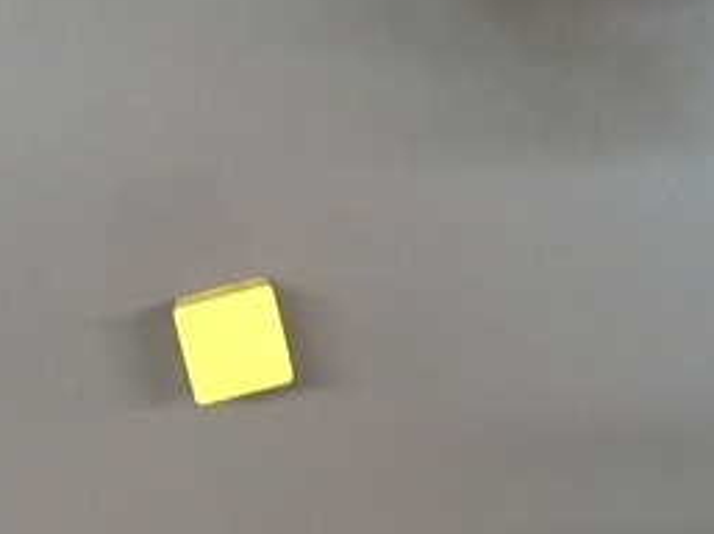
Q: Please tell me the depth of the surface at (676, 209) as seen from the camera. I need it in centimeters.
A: around 59.7 cm
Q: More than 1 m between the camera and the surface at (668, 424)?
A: no
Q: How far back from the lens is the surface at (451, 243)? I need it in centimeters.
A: around 58.0 cm
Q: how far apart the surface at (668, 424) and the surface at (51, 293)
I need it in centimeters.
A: around 34.0 cm
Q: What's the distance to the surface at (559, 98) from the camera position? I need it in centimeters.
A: around 58.3 cm
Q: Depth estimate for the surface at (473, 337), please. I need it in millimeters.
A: around 587 mm
